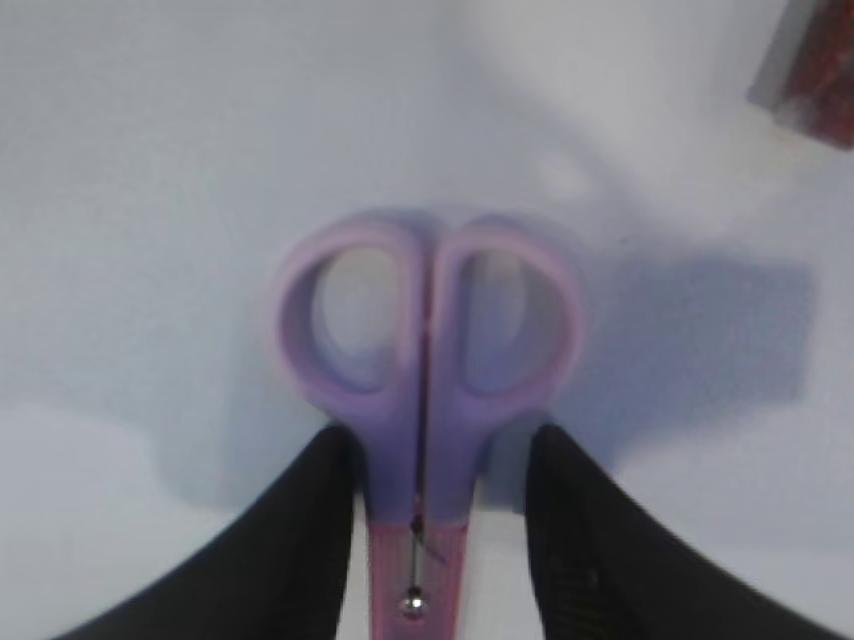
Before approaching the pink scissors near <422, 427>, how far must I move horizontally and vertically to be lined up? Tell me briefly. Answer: 0.003 m left and 0.013 m up, then it's aligned.
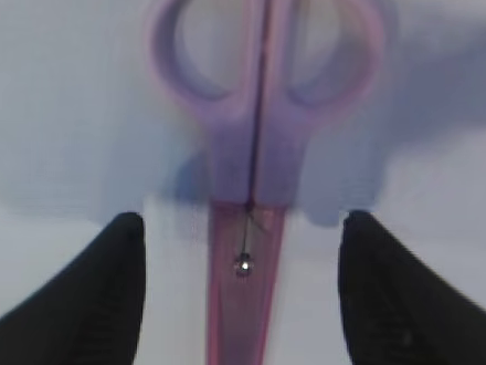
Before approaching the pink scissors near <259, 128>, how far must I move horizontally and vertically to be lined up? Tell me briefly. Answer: 0.003 m right and 0.024 m up, then it's aligned.
